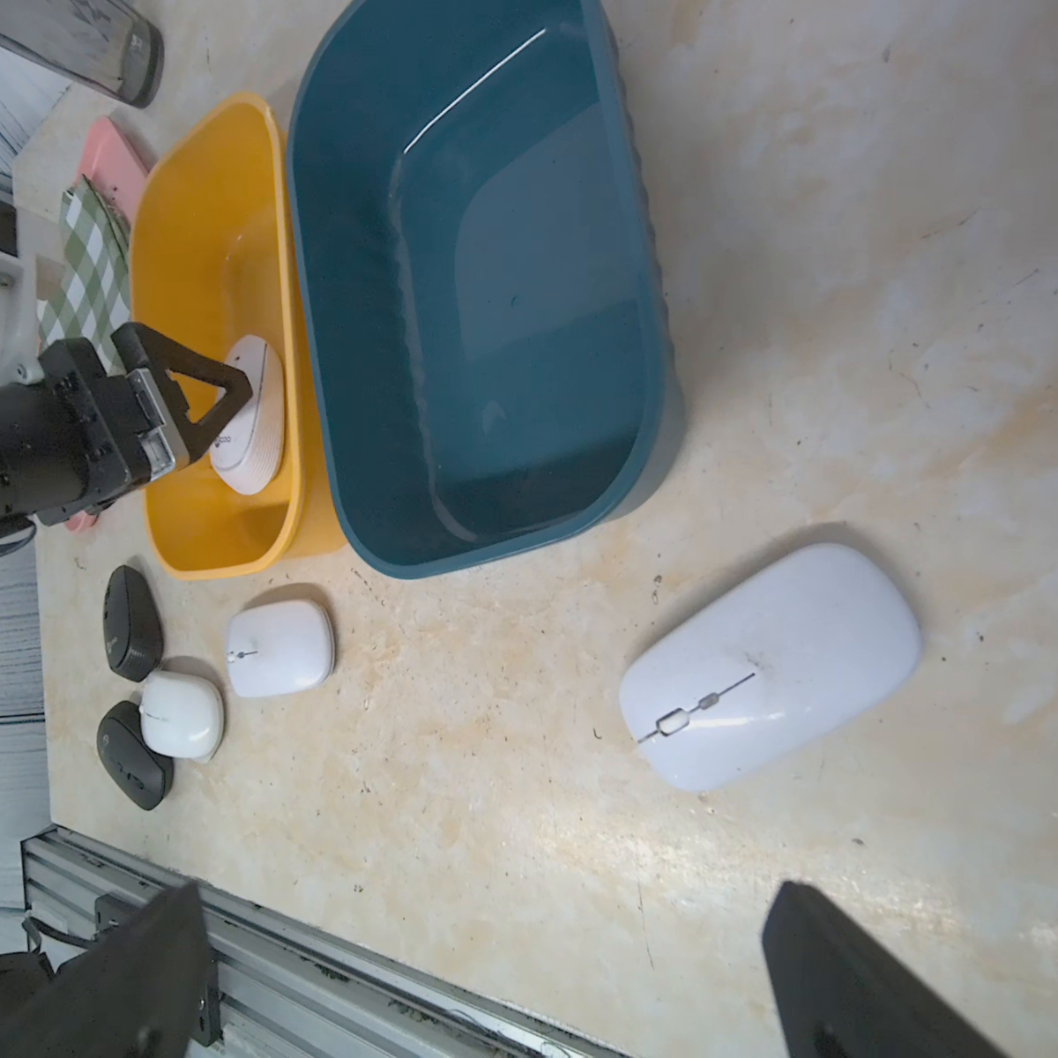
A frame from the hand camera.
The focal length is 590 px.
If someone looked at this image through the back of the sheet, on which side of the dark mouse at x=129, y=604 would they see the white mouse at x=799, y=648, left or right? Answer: Left.
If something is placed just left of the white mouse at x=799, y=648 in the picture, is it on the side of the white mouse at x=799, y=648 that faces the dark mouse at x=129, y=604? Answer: Yes.
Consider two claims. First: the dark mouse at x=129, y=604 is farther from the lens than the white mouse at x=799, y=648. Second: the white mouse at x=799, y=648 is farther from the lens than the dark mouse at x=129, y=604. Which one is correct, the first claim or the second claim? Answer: The first claim.
